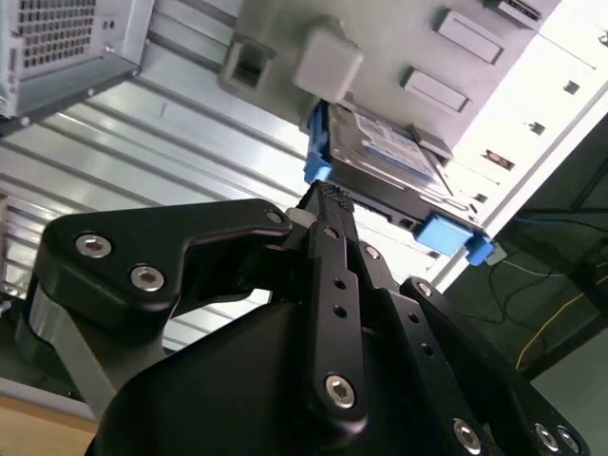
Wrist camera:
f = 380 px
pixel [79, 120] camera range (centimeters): 35.4
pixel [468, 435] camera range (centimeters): 6.6
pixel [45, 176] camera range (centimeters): 38.8
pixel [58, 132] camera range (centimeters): 36.2
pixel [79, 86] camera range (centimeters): 24.1
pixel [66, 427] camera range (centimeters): 84.1
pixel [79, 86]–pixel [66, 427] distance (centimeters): 89.7
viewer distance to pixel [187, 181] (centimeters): 38.4
